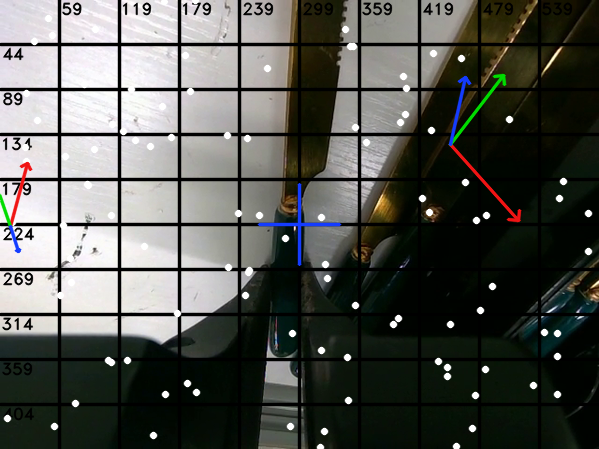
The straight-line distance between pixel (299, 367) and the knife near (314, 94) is 5.1 inches.
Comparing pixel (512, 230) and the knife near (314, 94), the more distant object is pixel (512, 230).
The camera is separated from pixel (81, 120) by 4.2 inches.
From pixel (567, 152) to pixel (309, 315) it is 3.8 inches.
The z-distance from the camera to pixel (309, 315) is 3.6 inches.
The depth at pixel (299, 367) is 7.0 inches.
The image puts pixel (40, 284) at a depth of 5.8 inches.
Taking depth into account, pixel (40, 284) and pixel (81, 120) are 3.1 inches apart.
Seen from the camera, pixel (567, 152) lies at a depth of 4.5 inches.
